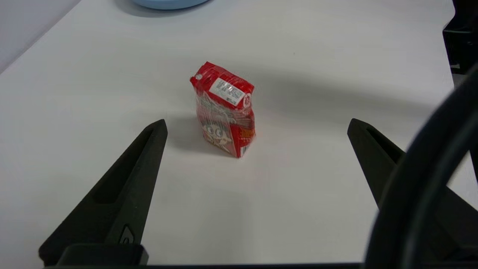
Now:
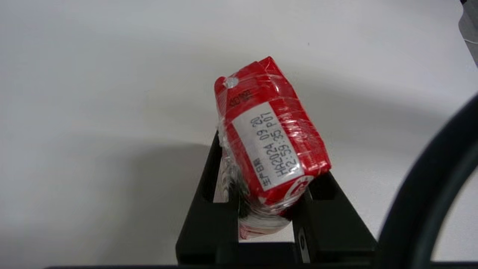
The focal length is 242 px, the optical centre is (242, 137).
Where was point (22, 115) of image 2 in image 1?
[119, 99]
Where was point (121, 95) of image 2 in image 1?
[166, 89]
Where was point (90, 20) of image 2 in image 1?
[155, 49]
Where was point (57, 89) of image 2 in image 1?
[135, 87]
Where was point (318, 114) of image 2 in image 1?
[287, 99]
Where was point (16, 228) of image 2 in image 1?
[113, 149]
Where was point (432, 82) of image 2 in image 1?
[396, 76]
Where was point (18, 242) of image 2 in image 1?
[113, 155]
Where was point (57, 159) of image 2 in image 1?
[132, 120]
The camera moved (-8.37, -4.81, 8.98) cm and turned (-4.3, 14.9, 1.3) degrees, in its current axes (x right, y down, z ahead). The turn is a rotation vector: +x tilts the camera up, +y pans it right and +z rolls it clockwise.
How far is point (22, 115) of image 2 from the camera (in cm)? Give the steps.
Same point in image 1: (119, 99)
Lens distortion: small
Corrected for the turn = (119, 99) rotated by (4.3, -14.9, -1.3) degrees = (21, 75)
Disparity in y = 75 - 115 = -40 px
Pixels from centre = 75 - 137 = -62 px
Depth = (focal length * move down - pixels from centre * move ahead) / disparity = (242 * (-4.81) - (-62) * 8.98) / (-40) = (-1164.02 - (-556.76)) / (-40) = -607.26 / (-40) = 15.2 cm
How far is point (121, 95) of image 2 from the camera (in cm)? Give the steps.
Same point in image 1: (166, 89)
Lens distortion: small
Corrected for the turn = (166, 89) rotated by (4.3, -14.9, -1.3) degrees = (85, 65)
Disparity in x = 85 - 121 = -36 px
Pixels from centre = 85 - 242 = -157 px
Depth = (focal length * move right - pixels from centre * move ahead) / disparity = (242 * (-8.37) - (-157) * 8.98) / (-36) = (-2025.54 - (-1409.86)) / (-36) = -615.68 / (-36) = 17.1 cm
